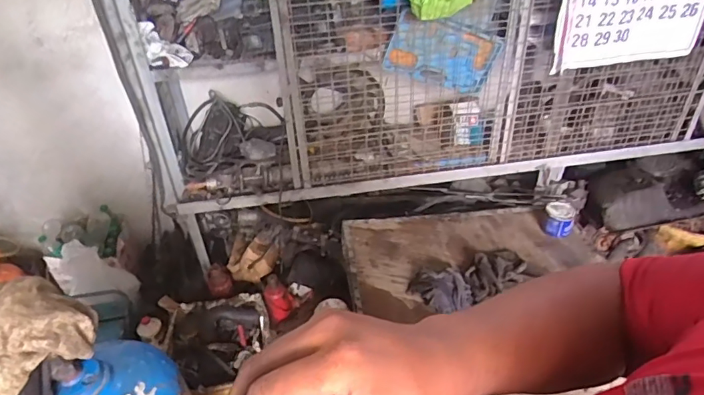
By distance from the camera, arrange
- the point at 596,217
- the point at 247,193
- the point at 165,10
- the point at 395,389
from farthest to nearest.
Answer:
the point at 596,217, the point at 247,193, the point at 165,10, the point at 395,389

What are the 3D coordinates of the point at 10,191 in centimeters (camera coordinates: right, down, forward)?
(-142.4, -2.6, 202.4)

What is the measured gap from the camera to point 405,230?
1777 millimetres

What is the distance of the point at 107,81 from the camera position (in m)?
1.811

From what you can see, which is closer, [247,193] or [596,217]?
[247,193]

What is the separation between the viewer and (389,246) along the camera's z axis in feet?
5.629

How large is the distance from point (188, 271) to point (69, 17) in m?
1.010

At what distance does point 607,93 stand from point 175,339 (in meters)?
1.924

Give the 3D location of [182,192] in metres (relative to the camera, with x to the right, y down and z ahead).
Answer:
(-0.610, -0.018, 1.750)

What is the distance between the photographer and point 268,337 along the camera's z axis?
5.640ft

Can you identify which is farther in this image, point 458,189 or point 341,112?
point 458,189

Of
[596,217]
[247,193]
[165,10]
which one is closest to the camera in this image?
[165,10]

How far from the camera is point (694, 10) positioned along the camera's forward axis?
1.765m

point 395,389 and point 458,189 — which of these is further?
point 458,189

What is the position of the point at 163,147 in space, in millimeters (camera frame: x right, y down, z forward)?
(-656, -174, 1693)

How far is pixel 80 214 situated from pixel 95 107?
53.7 cm

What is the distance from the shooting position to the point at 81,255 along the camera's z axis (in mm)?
1799

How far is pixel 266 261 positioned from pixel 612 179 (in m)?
1.533

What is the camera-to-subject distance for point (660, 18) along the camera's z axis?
1.770m

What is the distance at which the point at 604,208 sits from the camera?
1.942 m

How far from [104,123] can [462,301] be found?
60.22 inches

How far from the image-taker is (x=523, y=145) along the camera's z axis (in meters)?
1.952

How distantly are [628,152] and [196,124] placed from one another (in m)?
1.815
